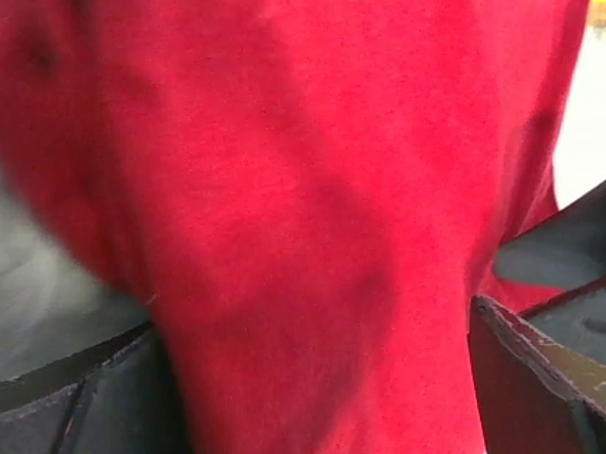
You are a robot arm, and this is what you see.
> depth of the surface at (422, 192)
180 millimeters
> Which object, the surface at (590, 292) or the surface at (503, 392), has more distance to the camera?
the surface at (590, 292)
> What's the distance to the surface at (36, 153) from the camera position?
113 millimeters
